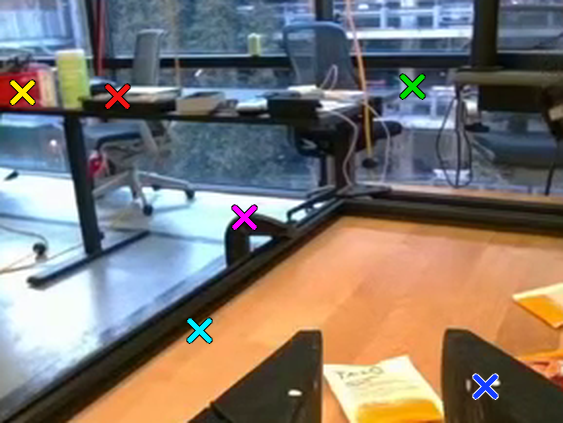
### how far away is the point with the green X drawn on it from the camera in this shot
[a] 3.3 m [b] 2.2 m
a

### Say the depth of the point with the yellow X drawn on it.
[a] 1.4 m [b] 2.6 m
b

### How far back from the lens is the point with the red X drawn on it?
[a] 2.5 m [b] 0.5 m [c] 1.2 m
a

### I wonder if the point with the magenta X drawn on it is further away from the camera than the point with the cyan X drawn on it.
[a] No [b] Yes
b

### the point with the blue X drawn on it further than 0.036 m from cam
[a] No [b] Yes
b

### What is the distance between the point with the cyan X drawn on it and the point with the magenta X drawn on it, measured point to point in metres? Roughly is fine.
0.2 m

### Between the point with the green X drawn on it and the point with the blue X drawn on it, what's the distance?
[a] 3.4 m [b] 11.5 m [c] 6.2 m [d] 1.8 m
a

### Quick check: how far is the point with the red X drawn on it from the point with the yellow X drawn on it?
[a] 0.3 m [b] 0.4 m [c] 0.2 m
b

